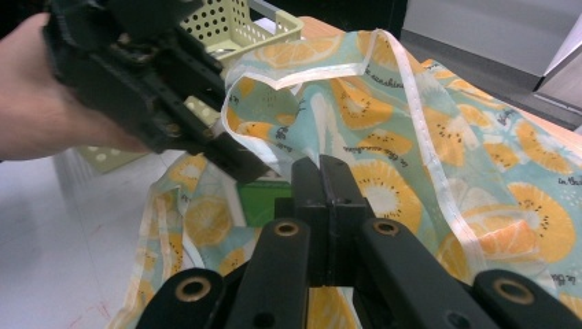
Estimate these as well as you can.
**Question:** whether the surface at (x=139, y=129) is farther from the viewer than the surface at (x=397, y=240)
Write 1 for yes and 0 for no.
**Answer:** 1

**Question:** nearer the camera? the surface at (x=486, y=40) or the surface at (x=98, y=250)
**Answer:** the surface at (x=98, y=250)

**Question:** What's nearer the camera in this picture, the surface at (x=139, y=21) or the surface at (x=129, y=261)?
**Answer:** the surface at (x=139, y=21)

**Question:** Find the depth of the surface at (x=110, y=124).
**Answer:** approximately 15.8 centimeters

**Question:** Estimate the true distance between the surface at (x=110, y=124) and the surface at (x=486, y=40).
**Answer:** approximately 172.6 centimeters

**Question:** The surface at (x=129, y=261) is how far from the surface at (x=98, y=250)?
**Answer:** approximately 3.4 centimeters

